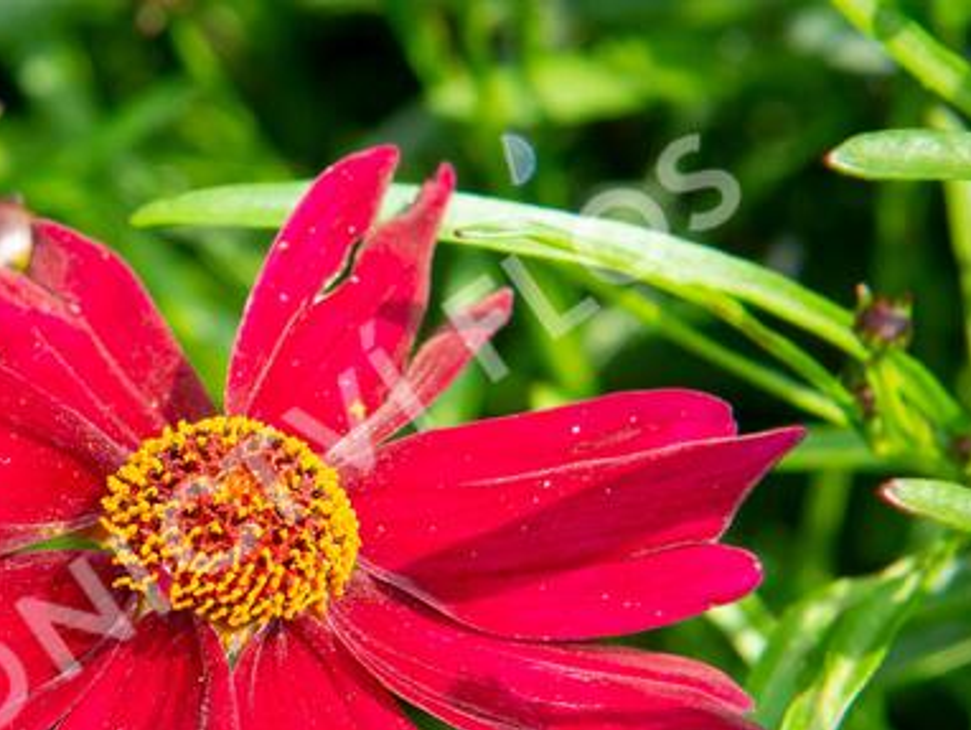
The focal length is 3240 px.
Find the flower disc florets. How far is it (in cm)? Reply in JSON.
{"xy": [230, 522], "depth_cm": 13.7}
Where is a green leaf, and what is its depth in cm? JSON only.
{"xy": [669, 275], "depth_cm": 13.7}
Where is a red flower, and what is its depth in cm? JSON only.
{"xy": [209, 616], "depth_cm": 13.8}
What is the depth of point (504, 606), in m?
0.135
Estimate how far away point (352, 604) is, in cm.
13.9
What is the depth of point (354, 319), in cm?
13.7
